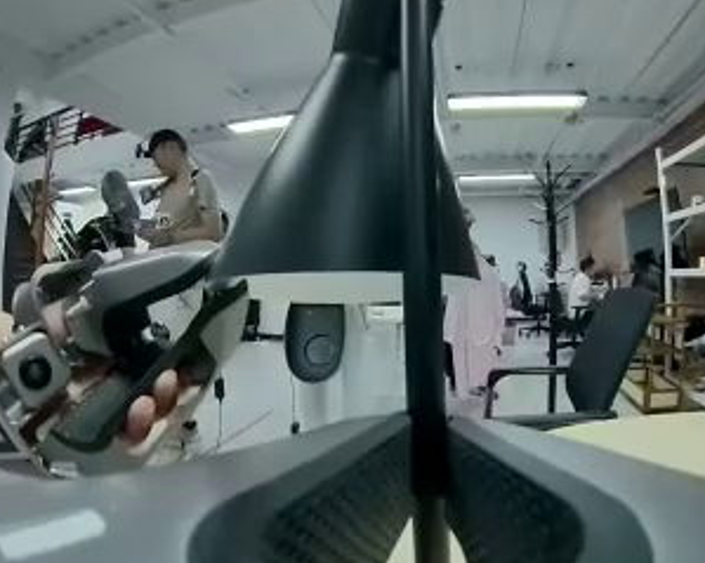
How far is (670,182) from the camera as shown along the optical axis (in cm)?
207.0

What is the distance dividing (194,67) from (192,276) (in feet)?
11.657

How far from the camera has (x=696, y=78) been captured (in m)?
1.980

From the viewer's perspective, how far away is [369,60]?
0.411 ft

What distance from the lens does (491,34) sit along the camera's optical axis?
7.084 feet

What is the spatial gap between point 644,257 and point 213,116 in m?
5.051

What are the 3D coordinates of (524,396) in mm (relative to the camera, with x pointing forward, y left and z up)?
(2696, -1404, -1004)

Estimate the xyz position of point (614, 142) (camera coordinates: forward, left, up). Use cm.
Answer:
(350.3, -326.8, 176.0)

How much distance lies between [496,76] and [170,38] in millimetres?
2807

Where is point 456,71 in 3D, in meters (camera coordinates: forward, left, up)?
(2.782, -0.877, 1.902)

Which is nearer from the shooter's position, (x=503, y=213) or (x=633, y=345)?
(x=633, y=345)

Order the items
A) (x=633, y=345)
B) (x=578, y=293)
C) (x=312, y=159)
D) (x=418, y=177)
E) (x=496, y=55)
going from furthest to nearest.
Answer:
(x=578, y=293), (x=496, y=55), (x=633, y=345), (x=312, y=159), (x=418, y=177)

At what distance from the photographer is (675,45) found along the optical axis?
1.687 m

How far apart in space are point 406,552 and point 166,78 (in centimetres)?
394.2

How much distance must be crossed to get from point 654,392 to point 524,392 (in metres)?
1.080

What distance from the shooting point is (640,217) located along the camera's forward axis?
2.811 m

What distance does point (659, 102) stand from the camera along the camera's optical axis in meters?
2.559

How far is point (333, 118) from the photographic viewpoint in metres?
0.129

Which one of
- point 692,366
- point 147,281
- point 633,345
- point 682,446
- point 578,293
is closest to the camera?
point 147,281

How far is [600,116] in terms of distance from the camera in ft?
9.249

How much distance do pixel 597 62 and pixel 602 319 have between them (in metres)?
2.577

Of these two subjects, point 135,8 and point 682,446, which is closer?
point 682,446

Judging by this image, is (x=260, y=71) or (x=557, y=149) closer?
(x=260, y=71)
